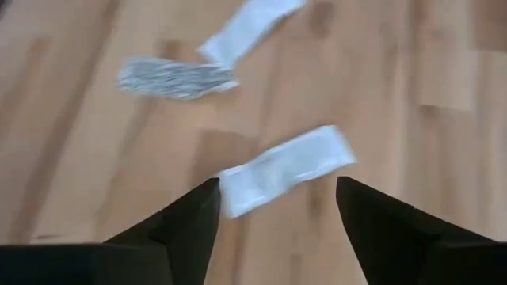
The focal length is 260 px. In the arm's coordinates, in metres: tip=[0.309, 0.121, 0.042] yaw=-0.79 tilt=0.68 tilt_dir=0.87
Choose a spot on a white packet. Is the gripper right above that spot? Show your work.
White packet: at (285, 169)
Going straight down, the gripper lands at: (281, 198)
Offset right in the image ≈ 0.003 m
Offset up in the image ≈ 0.017 m
Image right, in the arm's axes = (cos(yaw), sin(yaw)) = (cos(-0.79), sin(-0.79)) = (0.704, -0.710)
Image up, in the arm's axes = (-sin(yaw), cos(yaw)) = (0.710, 0.704)
Move = offset right * image right + offset up * image up = 0.003 * (0.704, -0.710) + 0.017 * (0.710, 0.704) = (0.014, 0.010) m
Goal = tip + move = (0.309, 0.121) + (0.014, 0.010) = (0.323, 0.131) m
Length of the move = sqrt(0.014^2 + 0.010^2) = 0.017 m
Lined up (within 0.02 m)? 0.017 < 0.02, so yes
